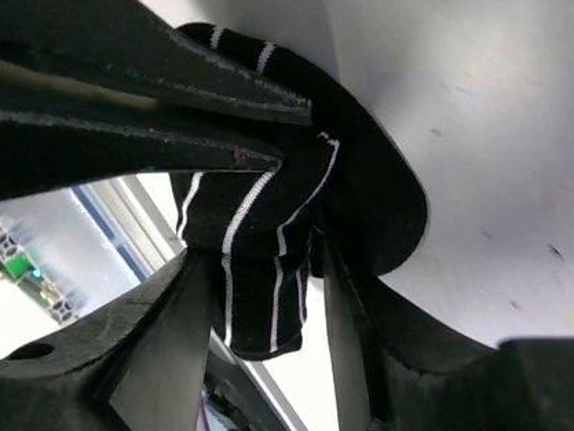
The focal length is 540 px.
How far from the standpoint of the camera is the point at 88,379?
60 mm

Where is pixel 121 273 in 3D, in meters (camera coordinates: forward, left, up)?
(0.375, 0.113, -0.039)

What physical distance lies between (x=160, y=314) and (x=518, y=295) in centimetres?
7.3

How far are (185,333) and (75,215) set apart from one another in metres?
0.277

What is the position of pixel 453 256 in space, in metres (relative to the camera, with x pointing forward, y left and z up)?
(0.121, -0.037, -0.009)

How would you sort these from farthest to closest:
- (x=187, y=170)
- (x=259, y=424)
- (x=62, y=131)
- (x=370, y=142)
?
(x=259, y=424) > (x=370, y=142) > (x=187, y=170) > (x=62, y=131)

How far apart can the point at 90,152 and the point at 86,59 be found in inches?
0.53

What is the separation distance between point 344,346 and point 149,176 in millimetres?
143

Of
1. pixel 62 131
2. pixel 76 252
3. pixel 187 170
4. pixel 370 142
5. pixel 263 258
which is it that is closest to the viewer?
pixel 62 131

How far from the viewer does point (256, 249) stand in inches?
5.01

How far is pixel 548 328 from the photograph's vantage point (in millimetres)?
115

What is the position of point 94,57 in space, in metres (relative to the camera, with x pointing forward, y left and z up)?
(0.064, 0.023, 0.019)

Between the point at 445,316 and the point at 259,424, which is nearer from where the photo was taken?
the point at 445,316

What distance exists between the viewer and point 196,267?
0.121 meters

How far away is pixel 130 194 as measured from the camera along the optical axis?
24.6 centimetres

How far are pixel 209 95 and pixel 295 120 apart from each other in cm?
2.4

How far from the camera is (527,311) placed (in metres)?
0.116

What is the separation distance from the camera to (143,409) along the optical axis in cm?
8.0

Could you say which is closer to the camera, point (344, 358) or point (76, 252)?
point (344, 358)

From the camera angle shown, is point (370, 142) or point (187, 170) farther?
point (370, 142)

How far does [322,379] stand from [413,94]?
0.547 feet

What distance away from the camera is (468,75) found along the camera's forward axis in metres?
0.086

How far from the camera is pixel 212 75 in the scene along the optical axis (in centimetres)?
8.1
